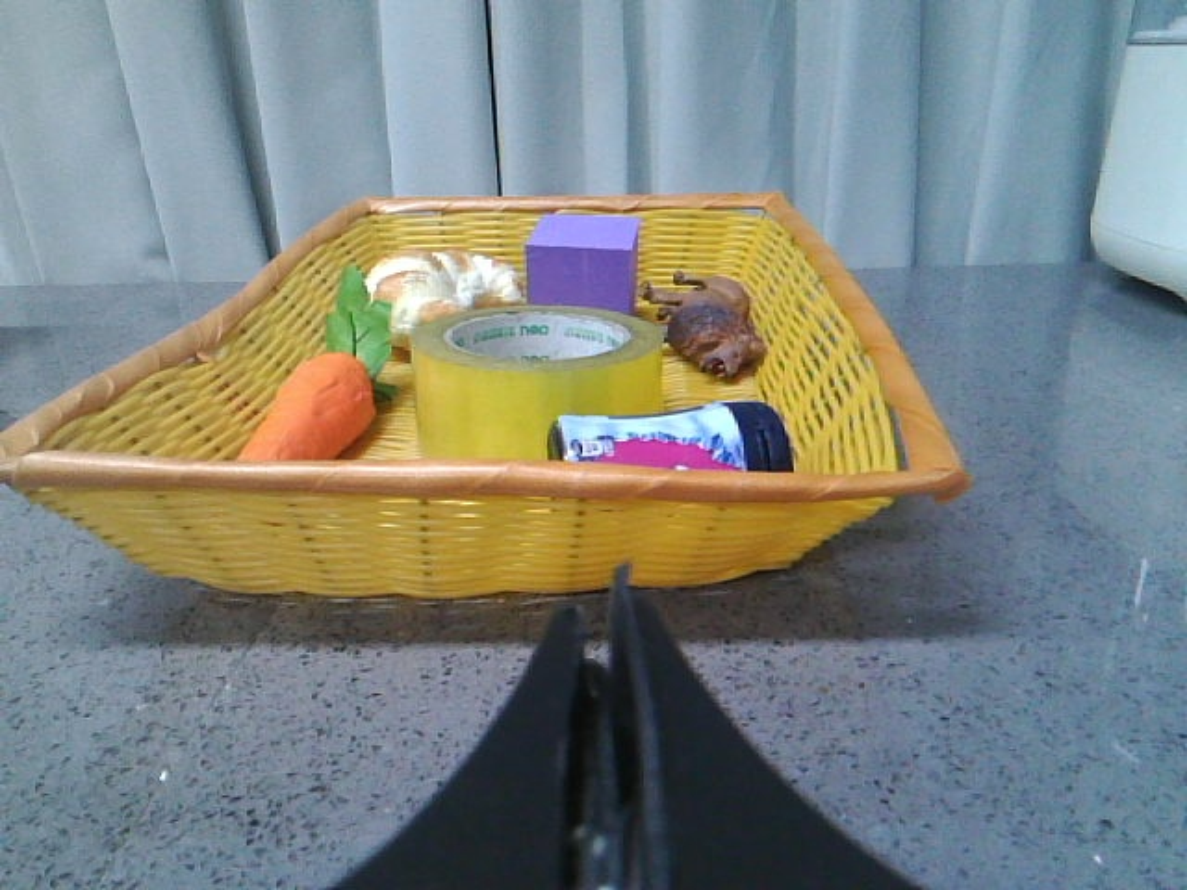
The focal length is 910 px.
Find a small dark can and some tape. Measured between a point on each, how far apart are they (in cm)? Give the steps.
Small dark can: at (677, 440), depth ≈ 30.4 cm
Tape: at (535, 377), depth ≈ 35.3 cm
Gap in the image plane ≈ 5.6 cm
Depth gap = 35.3 - 30.4 = 4.9 cm
Total distance = √(gap in the image plane² + depth gap²) = √(5.6² + 4.9²) = 7.4 cm
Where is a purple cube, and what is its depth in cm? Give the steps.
Pixel: (585, 260)
Edges: (525, 259), (636, 265)
Apparent size = √((636 - 525)² + (265 - 259)²) = 111 px
Actual size ≈ 6.2 cm
Depth = focal length · actual size / apparent size = 910 · 6.2 / 111 = 50.8 cm
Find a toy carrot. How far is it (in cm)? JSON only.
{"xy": [312, 406], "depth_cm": 38.4}
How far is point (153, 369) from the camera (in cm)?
36.6
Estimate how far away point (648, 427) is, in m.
0.308
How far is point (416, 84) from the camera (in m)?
0.713
